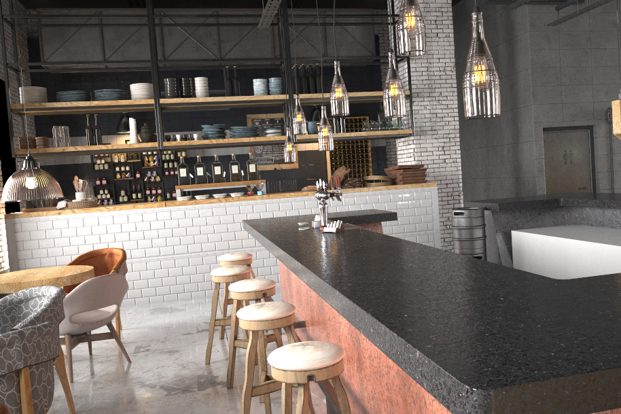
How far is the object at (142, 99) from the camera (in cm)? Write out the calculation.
Edge pixels: (131, 98), (152, 98)
Physical span ≈ 30.4 cm
Span in the image = 152 - 131 = 21 px
Focal length ≈ 600 px
Depth = focal length · physical span / span in the image = 600 · 30.4 / 21 = 868.6 cm
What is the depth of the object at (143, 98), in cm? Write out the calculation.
Edge pixels: (131, 97), (153, 99)
Physical span ≈ 32.0 cm
Span in the image = √((153 - 131)² + (99 - 97)²) = 22 px
Depth = focal length · physical span / span in the image = 600 · 32.0 / 22 = 872.7 cm
